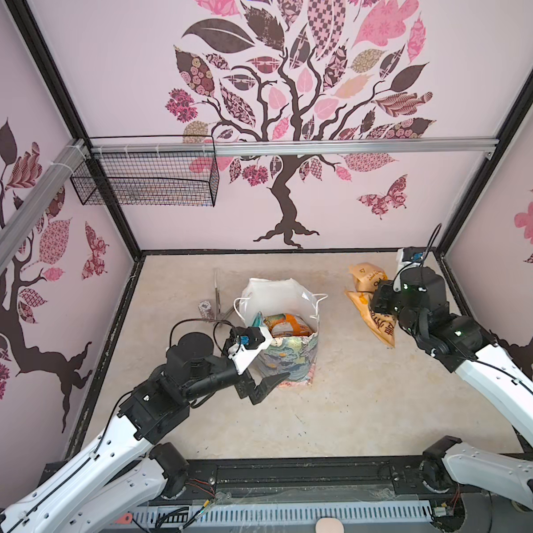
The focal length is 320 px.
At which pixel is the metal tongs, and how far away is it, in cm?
(216, 292), 109.4 cm
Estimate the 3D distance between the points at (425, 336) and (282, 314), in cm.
49.8
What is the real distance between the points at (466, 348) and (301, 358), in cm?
37.5
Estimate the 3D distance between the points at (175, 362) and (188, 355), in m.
0.021
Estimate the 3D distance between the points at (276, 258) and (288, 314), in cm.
32.1
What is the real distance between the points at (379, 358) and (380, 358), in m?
0.004
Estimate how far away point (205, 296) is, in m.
1.107
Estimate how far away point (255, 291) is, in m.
0.875
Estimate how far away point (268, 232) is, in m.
1.228
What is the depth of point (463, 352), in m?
0.484
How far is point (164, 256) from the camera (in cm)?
125.0
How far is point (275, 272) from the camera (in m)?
1.182
